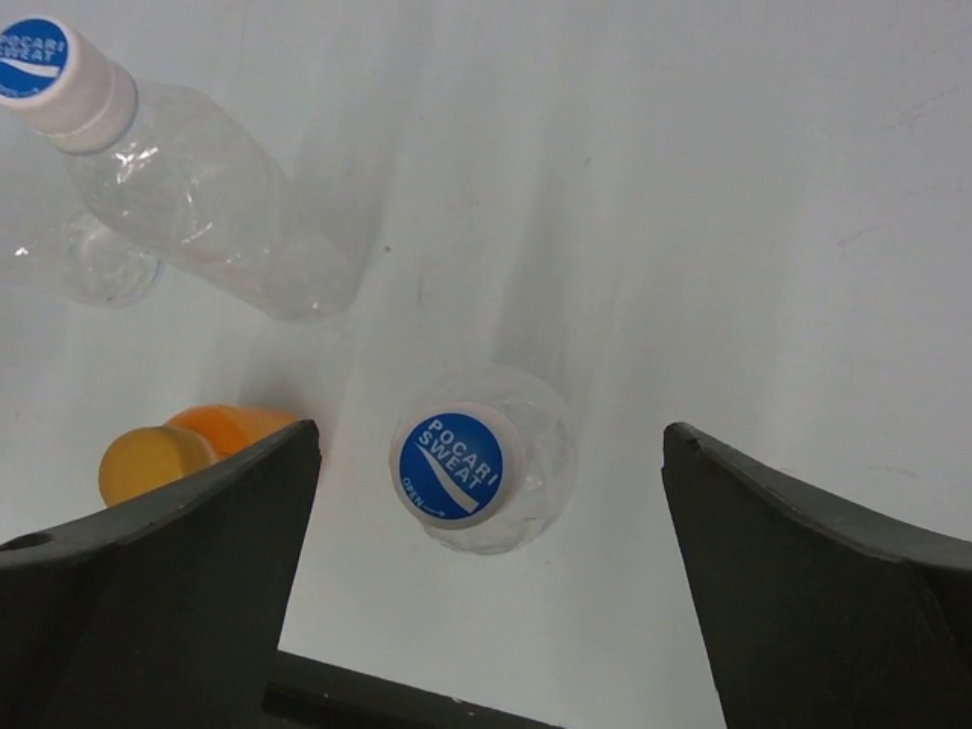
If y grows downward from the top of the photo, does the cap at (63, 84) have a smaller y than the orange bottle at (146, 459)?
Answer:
Yes
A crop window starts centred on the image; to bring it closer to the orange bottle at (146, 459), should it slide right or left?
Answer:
Left
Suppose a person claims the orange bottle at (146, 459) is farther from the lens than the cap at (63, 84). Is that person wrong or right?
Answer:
Right
